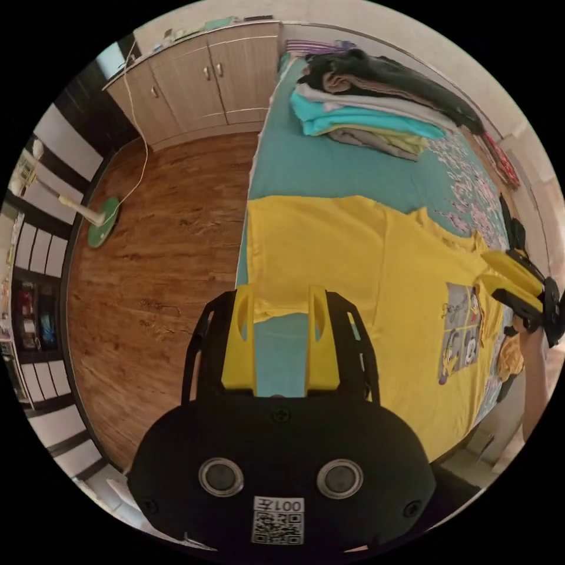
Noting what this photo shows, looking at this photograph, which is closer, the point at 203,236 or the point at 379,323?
the point at 379,323

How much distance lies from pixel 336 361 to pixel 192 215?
1.188m

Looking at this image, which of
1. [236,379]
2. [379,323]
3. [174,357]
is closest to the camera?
[236,379]

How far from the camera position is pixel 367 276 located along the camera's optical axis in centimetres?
24.3

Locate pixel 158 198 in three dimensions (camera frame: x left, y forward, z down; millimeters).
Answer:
(994, 940, -696)

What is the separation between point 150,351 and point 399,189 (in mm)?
1434

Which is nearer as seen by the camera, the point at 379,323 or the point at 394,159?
the point at 379,323

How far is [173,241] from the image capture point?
2.981 feet

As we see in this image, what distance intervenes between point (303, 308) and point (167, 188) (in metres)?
1.431

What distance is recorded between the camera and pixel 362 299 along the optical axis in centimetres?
23.9

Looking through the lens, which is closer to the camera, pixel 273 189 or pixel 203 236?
pixel 273 189

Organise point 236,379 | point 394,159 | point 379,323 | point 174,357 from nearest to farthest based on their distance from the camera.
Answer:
1. point 236,379
2. point 379,323
3. point 394,159
4. point 174,357

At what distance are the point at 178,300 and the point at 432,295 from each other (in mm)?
1125

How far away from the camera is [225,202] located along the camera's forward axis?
0.939m

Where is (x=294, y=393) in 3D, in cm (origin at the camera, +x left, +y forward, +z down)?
(-1.3, 22.5, 16.2)

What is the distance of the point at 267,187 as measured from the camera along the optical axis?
26.9cm

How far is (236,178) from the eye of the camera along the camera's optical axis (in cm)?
95.9

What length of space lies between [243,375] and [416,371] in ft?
1.088

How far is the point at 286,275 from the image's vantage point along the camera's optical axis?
24.3cm

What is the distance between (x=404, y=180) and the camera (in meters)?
0.285

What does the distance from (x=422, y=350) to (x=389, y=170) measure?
0.397 metres

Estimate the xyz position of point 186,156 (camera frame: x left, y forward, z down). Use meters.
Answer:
(0.839, 0.979, -1.111)

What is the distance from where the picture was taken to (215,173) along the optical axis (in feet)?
3.155
